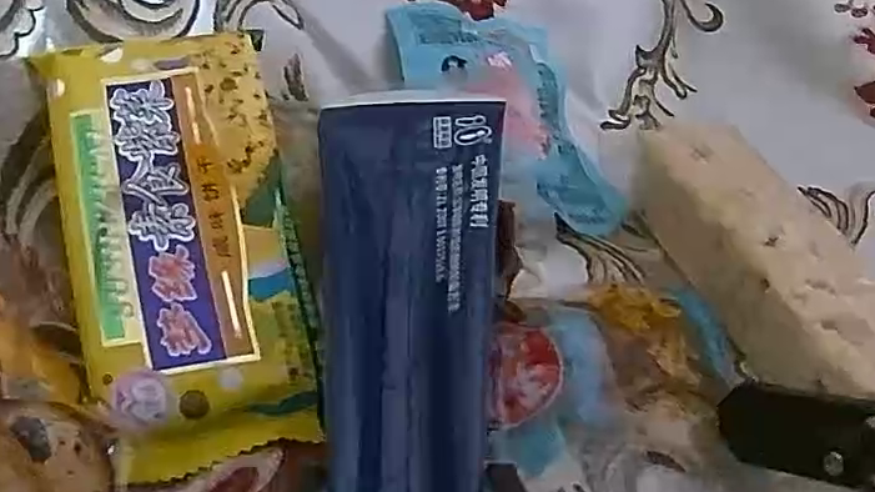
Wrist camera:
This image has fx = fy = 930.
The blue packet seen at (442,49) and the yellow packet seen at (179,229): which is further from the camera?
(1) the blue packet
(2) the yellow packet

(1)

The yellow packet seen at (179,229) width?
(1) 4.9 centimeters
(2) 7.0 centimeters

(1)

